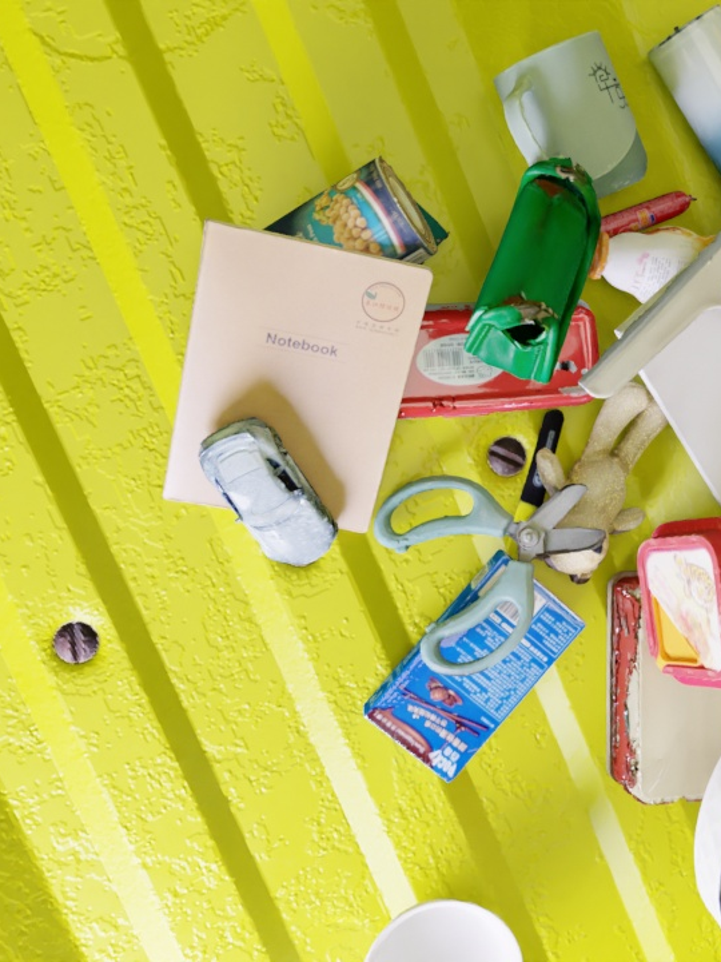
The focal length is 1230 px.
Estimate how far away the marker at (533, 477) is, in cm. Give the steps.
Edges: (556, 408), (531, 512)
Actual span across the view ≈ 8.0 cm
Apparent span = √((556 - 531)² + (512 - 408)²) = 107 px
Depth = focal length · actual span / apparent span = 1230 · 8.0 / 107 = 92.0 cm
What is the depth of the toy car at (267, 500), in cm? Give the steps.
Edges: (224, 426), (313, 562)
Actual span across the view ≈ 11.2 cm
Apparent span = √((313 - 224)² + (562 - 426)²) = 163 px
Depth = focal length · actual span / apparent span = 1230 · 11.2 / 163 = 84.5 cm
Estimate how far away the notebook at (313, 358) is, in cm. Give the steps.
Edges: (272, 233), (224, 509)
Actual span across the view ≈ 19.0 cm
Apparent span = √((272 - 224)² + (509 - 233)²) = 280 px
Depth = focal length · actual span / apparent span = 1230 · 19.0 / 280 = 83.5 cm
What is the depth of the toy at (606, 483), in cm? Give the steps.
Edges: (660, 434), (544, 561)
Actual span across the view ≈ 12.8 cm
Apparent span = √((660 - 544)² + (561 - 434)²) = 172 px
Depth = focal length · actual span / apparent span = 1230 · 12.8 / 172 = 91.5 cm
